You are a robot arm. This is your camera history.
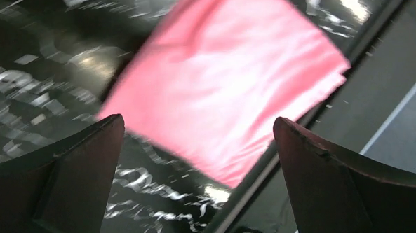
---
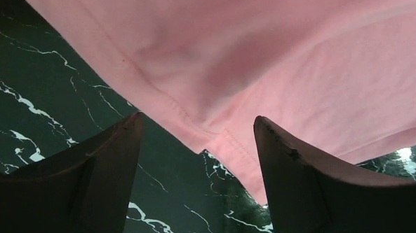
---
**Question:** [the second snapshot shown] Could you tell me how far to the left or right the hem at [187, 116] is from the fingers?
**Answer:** My estimate is 8 millimetres left.

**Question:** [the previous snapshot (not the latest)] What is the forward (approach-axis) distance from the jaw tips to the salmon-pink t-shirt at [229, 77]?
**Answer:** Around 96 millimetres forward.

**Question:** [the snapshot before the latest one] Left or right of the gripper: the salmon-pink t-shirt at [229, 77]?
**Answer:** I'm going with right.

